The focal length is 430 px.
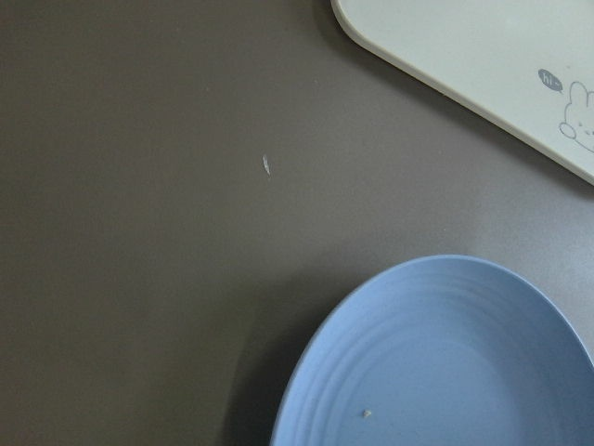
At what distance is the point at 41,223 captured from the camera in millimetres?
194

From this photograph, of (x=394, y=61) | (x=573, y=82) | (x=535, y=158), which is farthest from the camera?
(x=573, y=82)

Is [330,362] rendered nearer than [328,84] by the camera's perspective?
Yes

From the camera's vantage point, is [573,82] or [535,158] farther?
[573,82]

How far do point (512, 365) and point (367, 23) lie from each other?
243 mm

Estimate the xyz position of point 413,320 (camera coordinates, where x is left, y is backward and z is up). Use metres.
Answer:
(-0.066, -0.247, -0.054)

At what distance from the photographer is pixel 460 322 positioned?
0.859 feet

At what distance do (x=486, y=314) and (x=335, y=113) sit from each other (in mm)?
155

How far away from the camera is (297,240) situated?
240mm

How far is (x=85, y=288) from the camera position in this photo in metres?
0.195

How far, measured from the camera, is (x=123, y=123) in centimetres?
21.8

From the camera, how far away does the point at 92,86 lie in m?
0.216

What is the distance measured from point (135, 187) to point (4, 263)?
64 millimetres

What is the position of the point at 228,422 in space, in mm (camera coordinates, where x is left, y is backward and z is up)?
(33, -205, -93)

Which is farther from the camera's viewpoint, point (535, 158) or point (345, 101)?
point (535, 158)

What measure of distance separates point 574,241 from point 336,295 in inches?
8.33

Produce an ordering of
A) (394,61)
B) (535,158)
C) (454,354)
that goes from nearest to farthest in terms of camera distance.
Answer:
(454,354) → (394,61) → (535,158)

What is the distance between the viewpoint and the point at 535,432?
268 millimetres

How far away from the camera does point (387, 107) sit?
28.7 centimetres

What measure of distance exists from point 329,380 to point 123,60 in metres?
0.195

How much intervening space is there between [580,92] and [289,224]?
306 millimetres

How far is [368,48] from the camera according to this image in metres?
0.285

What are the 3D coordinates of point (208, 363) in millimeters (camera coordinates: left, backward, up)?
(43, -208, -66)
